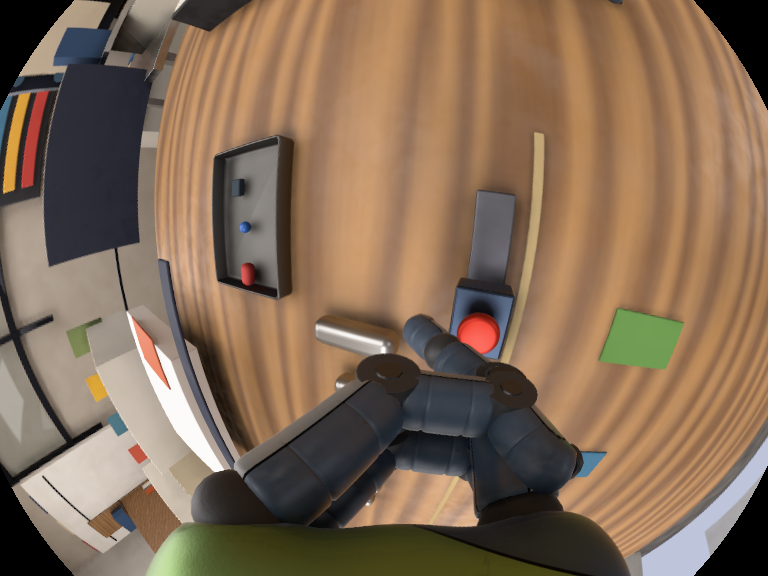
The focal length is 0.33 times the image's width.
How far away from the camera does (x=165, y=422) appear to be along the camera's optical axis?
1.907 feet

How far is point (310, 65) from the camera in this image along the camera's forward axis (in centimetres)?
17.8

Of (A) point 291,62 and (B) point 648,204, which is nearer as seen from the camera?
(B) point 648,204

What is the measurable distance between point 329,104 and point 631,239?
27.4 centimetres

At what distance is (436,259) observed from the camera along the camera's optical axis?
0.190 metres

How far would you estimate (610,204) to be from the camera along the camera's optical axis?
4.95 inches

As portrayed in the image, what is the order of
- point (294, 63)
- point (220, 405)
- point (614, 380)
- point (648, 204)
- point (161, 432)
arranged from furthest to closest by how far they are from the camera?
point (161, 432) > point (220, 405) > point (294, 63) > point (614, 380) > point (648, 204)

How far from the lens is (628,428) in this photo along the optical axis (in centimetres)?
14.8

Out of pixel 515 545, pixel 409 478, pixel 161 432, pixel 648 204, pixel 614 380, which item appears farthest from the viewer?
pixel 161 432

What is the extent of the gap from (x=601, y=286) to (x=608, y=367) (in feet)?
0.248

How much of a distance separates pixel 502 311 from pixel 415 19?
253 millimetres

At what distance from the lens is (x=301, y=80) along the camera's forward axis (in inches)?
7.34

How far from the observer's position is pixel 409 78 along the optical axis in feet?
0.508

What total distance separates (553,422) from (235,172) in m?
0.432

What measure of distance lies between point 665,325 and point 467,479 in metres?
0.221

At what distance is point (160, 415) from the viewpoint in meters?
0.566

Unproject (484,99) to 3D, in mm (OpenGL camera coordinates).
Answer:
(74, 138, -141)

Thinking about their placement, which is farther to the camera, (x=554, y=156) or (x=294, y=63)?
(x=294, y=63)

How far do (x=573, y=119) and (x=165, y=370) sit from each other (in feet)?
1.883

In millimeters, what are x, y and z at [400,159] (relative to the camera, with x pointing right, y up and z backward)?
(13, 99, -178)

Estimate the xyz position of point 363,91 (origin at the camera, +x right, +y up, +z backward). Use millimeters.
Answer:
(-17, 167, -171)

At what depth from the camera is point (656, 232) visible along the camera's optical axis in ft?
0.366

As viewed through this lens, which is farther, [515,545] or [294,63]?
[294,63]
